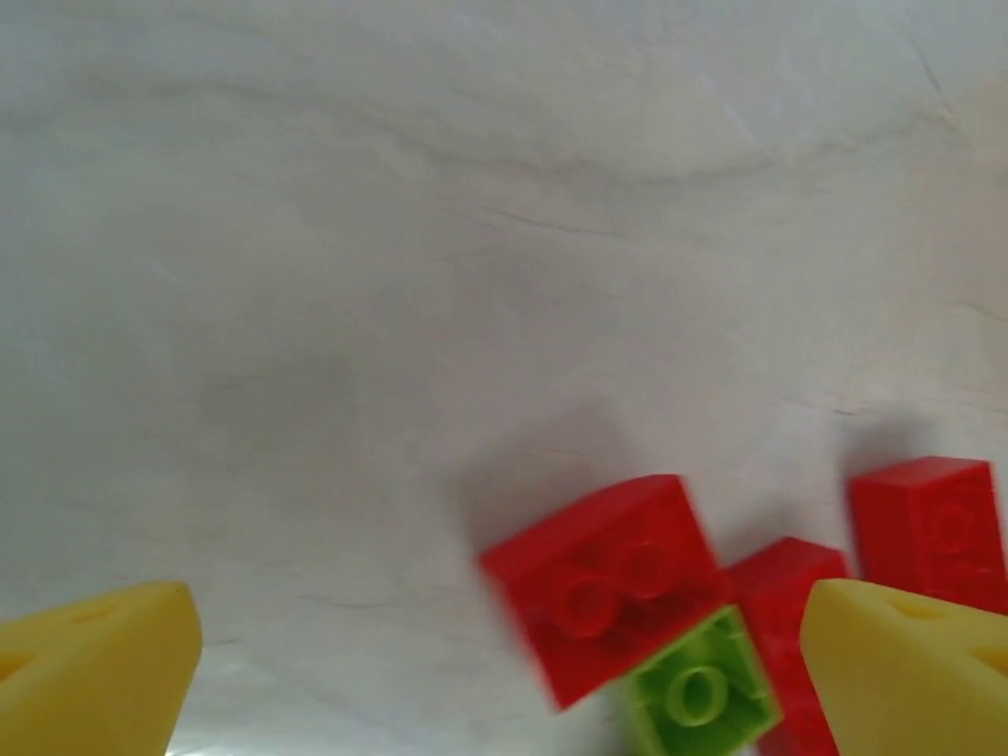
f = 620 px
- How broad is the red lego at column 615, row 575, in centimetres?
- 4.6 centimetres
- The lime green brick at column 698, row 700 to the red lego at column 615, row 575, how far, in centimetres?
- 3.8 centimetres
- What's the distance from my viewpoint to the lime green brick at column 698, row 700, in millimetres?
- 140 millimetres
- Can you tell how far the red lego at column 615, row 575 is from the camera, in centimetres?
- 13.3 centimetres
